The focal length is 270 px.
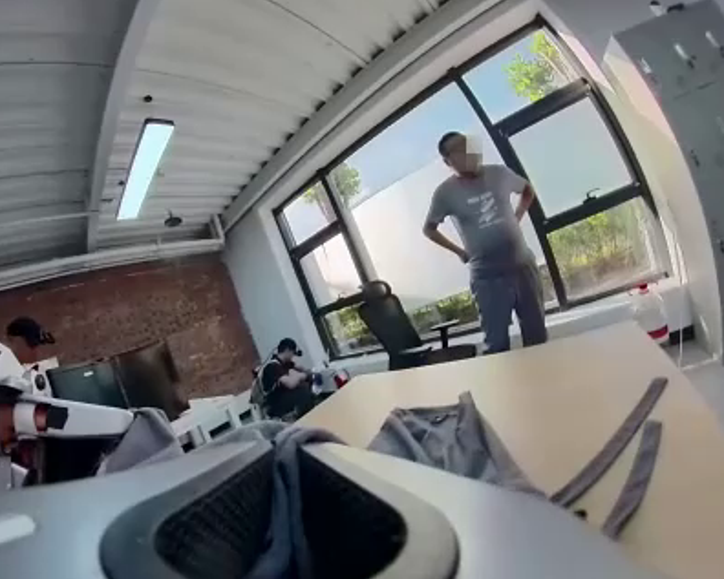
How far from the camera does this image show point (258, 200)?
314.9 cm

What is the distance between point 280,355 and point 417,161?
2288 mm

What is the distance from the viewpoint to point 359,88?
213.2 centimetres

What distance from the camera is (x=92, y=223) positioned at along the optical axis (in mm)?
1758

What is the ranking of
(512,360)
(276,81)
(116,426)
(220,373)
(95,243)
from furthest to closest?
(220,373), (95,243), (276,81), (512,360), (116,426)

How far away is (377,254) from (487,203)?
147.8 cm

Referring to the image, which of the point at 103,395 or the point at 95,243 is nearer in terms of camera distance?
the point at 103,395

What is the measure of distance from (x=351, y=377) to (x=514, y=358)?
232.8cm

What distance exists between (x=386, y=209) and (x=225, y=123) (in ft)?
5.515

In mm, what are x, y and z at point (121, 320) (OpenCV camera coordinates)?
(-2730, 326, 2365)

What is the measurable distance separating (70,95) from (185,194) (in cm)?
172.8

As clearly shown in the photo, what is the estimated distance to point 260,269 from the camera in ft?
11.065

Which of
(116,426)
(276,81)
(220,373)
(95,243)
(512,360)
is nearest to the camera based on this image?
(116,426)

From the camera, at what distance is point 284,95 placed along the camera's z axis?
1.997 metres

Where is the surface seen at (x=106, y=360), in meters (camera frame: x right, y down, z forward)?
(-1.276, 0.356, 0.980)

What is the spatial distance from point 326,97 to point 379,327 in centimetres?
209.2

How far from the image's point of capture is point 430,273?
2.661 metres

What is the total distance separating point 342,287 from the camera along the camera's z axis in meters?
3.166

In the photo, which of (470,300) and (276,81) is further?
(470,300)

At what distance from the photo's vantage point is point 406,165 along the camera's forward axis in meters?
2.552

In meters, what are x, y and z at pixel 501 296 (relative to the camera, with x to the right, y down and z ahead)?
(0.799, 0.034, 1.558)

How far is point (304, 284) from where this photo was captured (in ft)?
11.066
